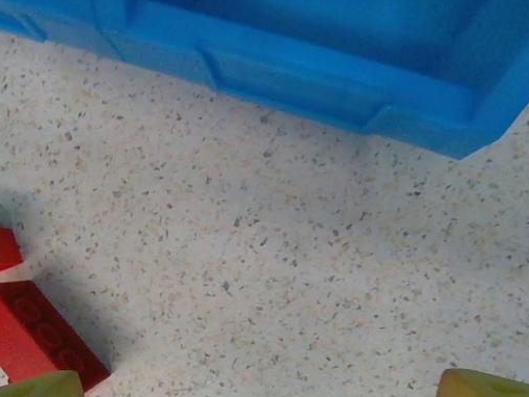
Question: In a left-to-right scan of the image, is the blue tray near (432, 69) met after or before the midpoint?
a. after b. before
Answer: a. after

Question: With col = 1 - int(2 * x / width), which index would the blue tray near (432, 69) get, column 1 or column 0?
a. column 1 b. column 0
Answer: b. column 0

